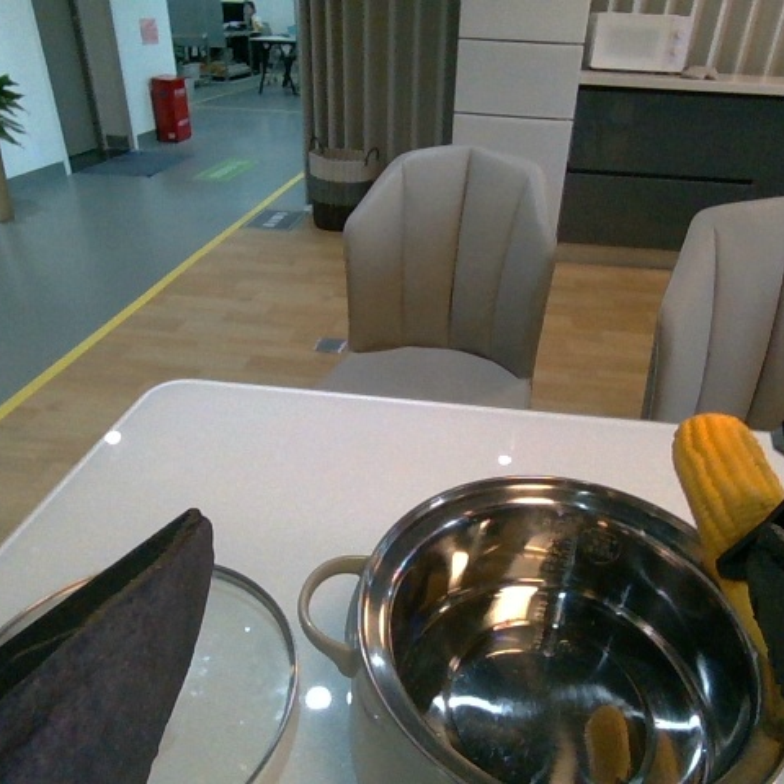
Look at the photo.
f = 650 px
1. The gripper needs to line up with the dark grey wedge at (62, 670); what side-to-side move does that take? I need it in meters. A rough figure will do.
That's 0.05 m to the left.
